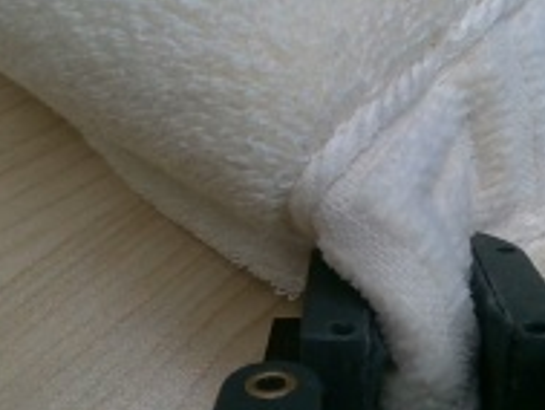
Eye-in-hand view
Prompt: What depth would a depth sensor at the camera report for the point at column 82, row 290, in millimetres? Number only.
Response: 118

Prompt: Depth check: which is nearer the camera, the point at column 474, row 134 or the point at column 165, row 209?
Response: point at column 474, row 134

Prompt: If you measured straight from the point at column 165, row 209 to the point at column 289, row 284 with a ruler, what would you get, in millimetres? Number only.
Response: 34

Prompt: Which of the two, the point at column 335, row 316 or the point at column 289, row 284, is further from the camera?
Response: point at column 289, row 284

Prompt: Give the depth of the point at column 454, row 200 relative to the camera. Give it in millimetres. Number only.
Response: 91

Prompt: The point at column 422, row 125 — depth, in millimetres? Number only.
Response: 89

